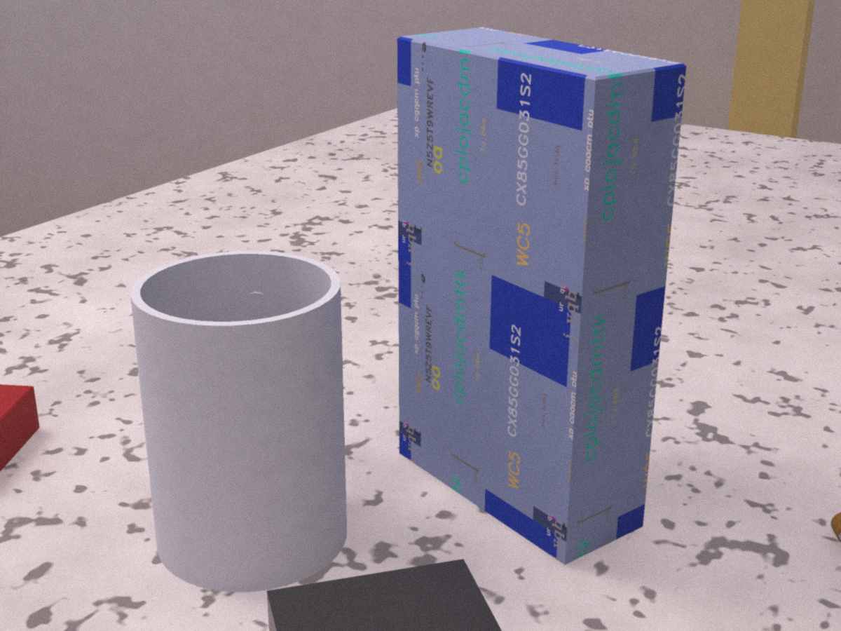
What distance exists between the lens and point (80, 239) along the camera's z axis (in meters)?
0.700

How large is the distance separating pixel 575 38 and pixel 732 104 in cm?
53.6

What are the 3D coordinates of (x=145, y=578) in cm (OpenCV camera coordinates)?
(-9.3, 8.8, 37.3)

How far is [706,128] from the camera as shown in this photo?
0.989 m

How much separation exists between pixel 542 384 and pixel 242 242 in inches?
14.54

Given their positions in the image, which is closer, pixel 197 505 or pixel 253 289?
pixel 197 505

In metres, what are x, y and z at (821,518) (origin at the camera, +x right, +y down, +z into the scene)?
(0.147, 0.075, 0.408)

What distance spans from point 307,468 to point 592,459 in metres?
0.095

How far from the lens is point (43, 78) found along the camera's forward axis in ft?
10.458

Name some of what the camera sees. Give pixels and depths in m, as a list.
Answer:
- mug (243, 416): 0.341 m

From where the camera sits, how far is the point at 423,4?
3076 mm

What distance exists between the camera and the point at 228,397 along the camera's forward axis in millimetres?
338

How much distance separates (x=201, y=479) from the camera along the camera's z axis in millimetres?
351

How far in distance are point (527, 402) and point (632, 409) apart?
36mm

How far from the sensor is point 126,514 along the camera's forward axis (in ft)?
1.341

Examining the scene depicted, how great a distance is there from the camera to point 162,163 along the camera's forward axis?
10.742 feet

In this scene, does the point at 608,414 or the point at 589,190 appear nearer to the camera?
the point at 589,190

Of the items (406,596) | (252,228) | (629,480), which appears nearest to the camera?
(406,596)
